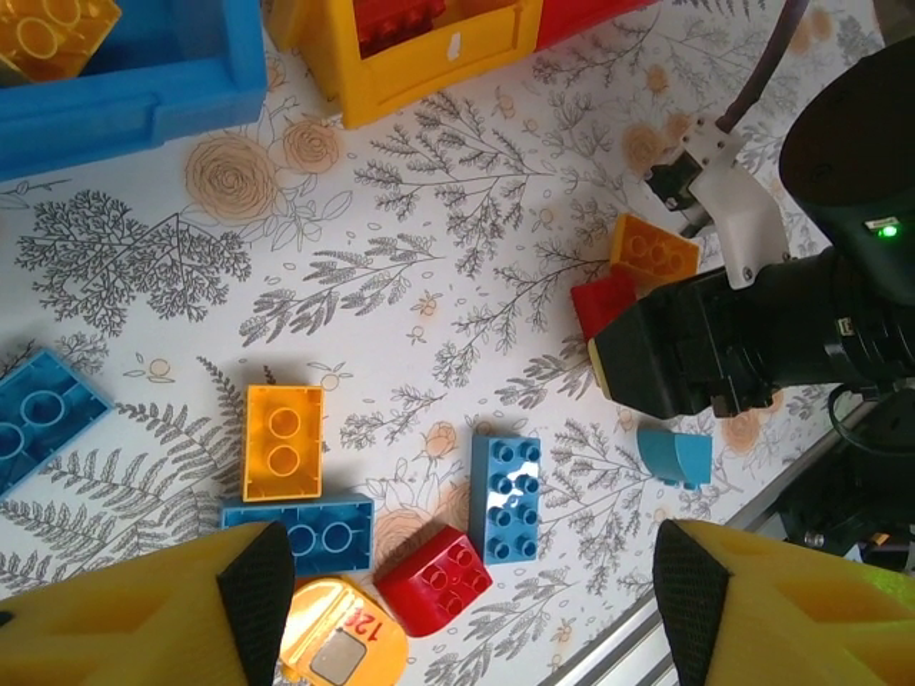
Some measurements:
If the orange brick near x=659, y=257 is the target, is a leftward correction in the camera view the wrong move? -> Yes.
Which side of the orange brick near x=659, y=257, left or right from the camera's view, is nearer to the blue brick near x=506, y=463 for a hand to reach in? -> Left.
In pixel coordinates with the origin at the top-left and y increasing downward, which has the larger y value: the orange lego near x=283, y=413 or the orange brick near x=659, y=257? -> The orange lego.
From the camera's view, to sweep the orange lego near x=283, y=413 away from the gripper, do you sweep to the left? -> Yes.
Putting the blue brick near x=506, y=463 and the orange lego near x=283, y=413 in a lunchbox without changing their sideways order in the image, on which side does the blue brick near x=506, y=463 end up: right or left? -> Right.
